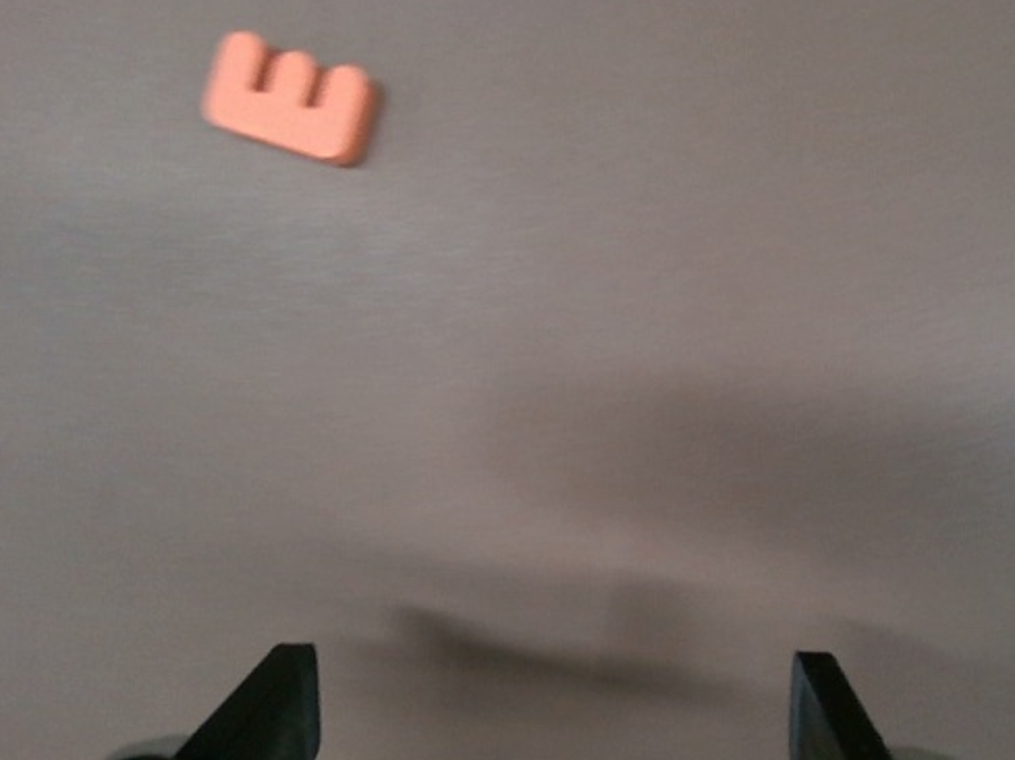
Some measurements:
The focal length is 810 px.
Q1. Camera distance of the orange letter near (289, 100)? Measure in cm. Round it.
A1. About 17 centimetres

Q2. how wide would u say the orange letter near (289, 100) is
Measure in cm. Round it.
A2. About 2 centimetres

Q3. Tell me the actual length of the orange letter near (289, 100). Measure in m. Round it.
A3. About 0.04 metres

